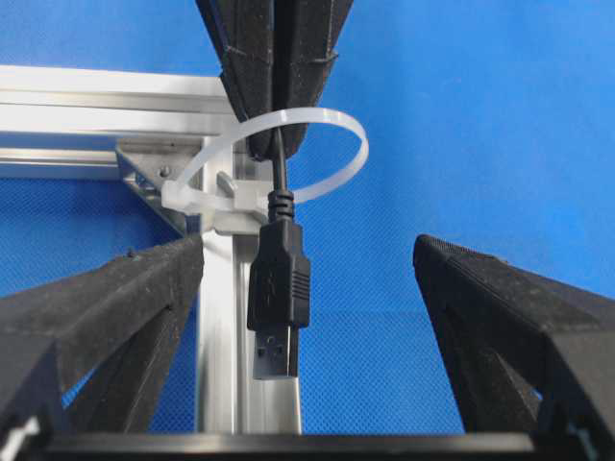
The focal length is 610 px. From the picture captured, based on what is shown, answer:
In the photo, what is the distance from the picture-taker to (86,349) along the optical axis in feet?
0.290

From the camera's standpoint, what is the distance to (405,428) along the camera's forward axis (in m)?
0.199

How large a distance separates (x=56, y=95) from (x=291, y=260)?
4.72 inches

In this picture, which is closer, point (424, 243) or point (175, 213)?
point (424, 243)

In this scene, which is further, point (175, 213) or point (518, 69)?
point (518, 69)

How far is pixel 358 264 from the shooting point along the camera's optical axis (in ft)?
0.748

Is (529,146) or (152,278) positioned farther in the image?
(529,146)

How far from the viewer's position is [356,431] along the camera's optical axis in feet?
0.643

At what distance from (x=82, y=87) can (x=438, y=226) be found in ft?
0.472

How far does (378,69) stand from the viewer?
28.4cm

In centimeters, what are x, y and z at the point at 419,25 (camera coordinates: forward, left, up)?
(30.7, -6.2, 10.1)

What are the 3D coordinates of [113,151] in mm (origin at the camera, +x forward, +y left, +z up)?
(225, 67, 28)

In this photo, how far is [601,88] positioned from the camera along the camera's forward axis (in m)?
0.303

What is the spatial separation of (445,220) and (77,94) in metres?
0.147

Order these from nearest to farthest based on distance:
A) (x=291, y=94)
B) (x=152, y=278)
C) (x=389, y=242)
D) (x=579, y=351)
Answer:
(x=579, y=351)
(x=152, y=278)
(x=291, y=94)
(x=389, y=242)

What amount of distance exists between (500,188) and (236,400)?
0.147 m

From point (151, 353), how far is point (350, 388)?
0.096 meters

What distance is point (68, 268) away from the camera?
21.3cm

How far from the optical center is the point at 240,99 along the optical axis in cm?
16.7

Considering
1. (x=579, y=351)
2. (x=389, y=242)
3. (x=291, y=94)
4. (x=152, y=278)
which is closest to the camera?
(x=579, y=351)

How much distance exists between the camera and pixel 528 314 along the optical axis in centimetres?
9.2

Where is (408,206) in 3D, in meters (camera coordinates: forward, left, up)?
(0.245, -0.045, 0.008)

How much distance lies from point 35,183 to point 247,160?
8.3 centimetres
